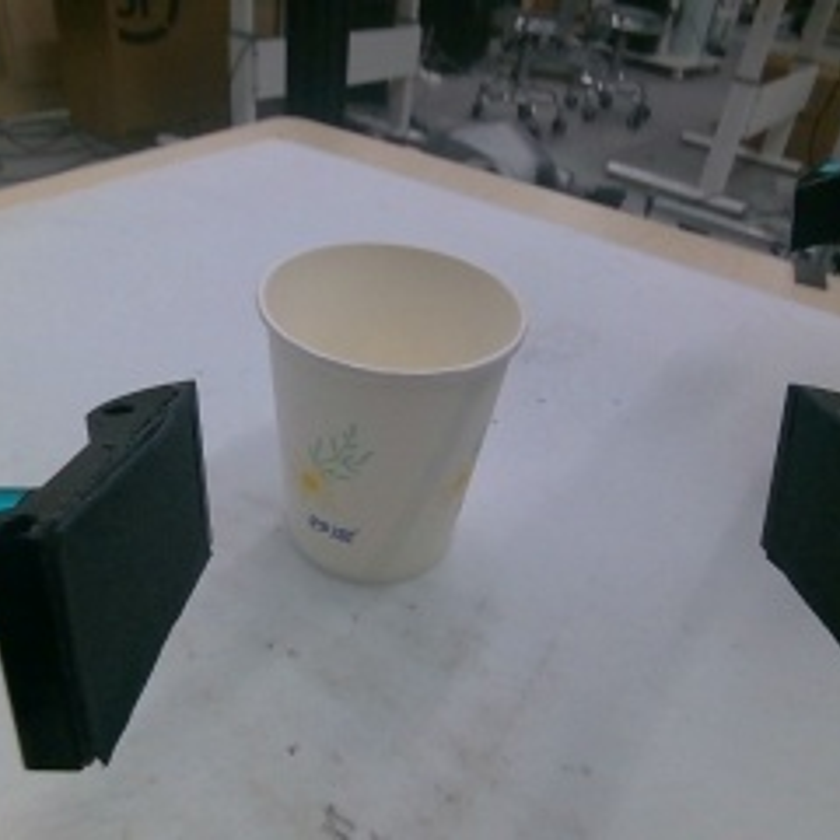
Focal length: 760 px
Operator: Which is farther from the spot the photo was taken from, the cardboard box @ (145, 47) or the cup? Answer in JSON.
Robot: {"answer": "cardboard box"}
Operator: Looking at the cup, how wide is it? [feet] Answer in JSON.
Robot: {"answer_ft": 0.2}
Operator: If I drew a straight line from the cardboard box @ (145, 47) to the cup @ (397, 323), how long would it be? [feet] Answer in JSON.
Robot: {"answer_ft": 7.9}
Operator: Compute the real length of the cup. [feet] Answer in JSON.
Robot: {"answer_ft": 0.3}
